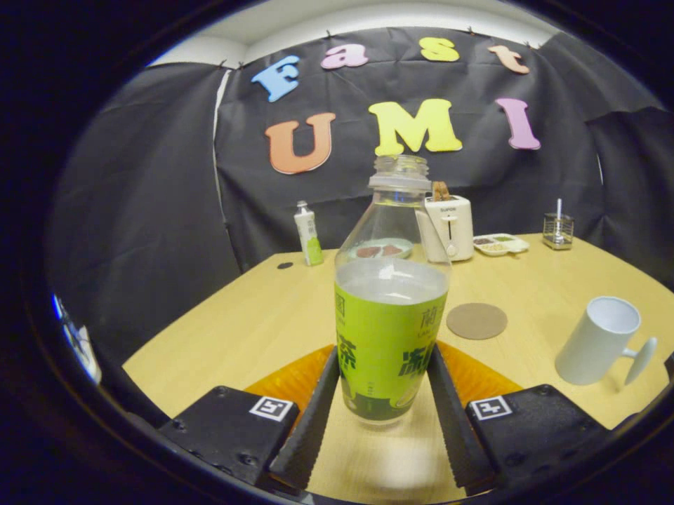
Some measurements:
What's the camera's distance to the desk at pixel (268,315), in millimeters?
425 mm
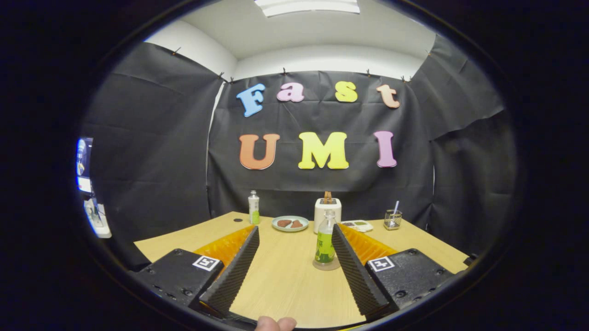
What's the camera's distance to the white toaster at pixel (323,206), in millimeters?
625 mm
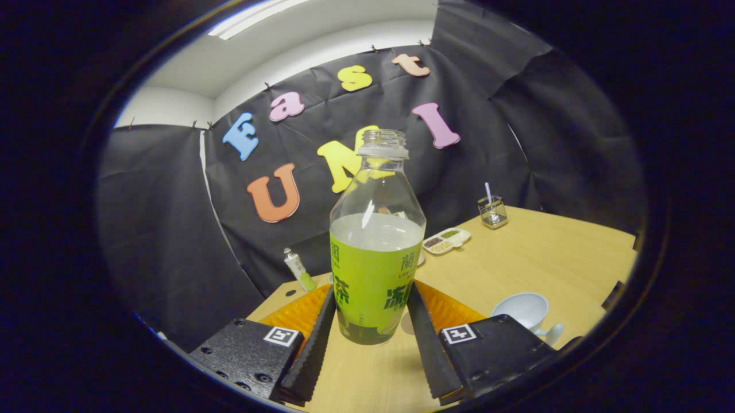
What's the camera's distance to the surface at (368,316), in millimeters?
112 mm
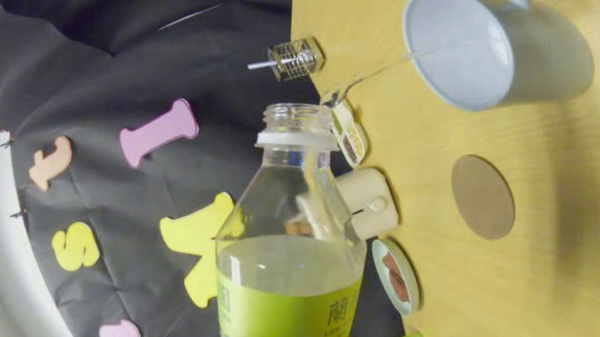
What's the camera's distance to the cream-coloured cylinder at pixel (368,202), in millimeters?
505 mm
